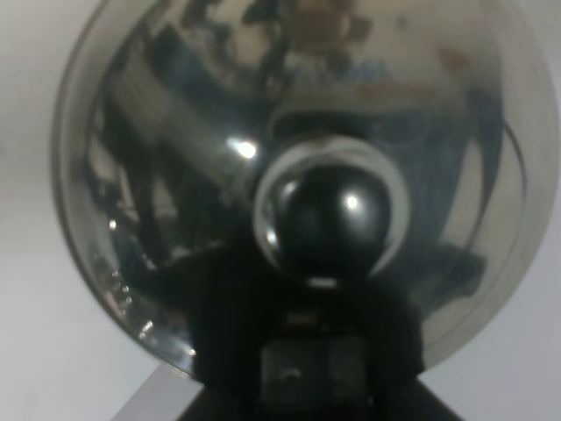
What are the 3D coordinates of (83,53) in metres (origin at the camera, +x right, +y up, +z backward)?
(-0.071, 0.056, -0.192)

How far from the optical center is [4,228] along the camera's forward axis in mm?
241

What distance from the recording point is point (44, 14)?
17.5cm

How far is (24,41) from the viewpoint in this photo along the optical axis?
17.8 cm

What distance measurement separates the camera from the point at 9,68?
0.181 metres

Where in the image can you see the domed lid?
[289,132]

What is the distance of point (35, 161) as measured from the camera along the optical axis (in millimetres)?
220

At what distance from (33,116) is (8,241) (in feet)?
0.249

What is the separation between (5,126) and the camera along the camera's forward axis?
0.198 metres

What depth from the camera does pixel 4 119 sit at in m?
0.196

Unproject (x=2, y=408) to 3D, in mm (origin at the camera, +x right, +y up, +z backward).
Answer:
(-178, -125, -342)

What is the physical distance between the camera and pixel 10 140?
0.671 ft
